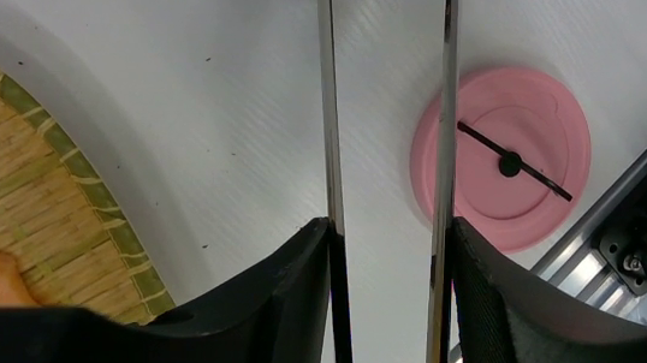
Estimate depth: the yellow woven tray at (75, 245).

0.241 m.

Figure out whether the yellow woven tray at (75, 245) lies left or right of the hand.

Left.

